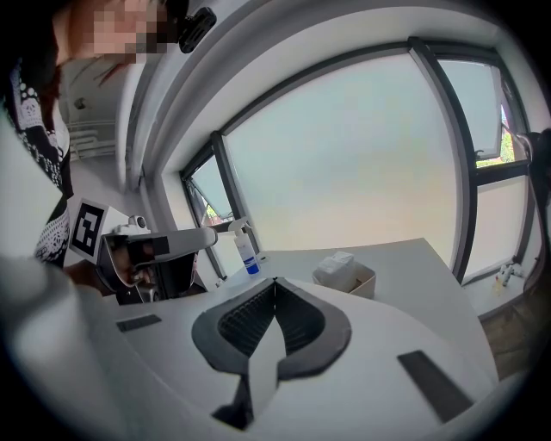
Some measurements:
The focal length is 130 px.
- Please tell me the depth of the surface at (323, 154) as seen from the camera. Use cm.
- 73.1 centimeters.
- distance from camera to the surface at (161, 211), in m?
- 1.648 meters.
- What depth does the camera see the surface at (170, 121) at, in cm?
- 82.2 centimeters.
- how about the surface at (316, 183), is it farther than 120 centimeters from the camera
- No.
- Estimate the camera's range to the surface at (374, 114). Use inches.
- 19.8 inches.
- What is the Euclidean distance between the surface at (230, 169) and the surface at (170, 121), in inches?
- 29.7 inches.
